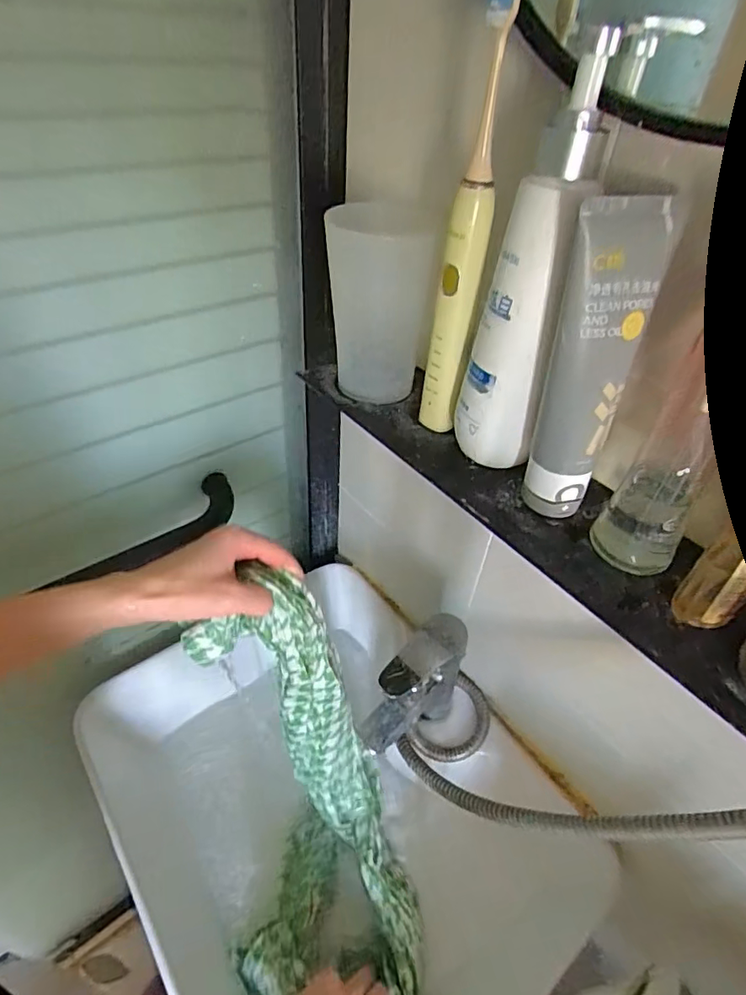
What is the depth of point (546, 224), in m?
0.260
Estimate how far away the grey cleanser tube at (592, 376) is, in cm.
28.1
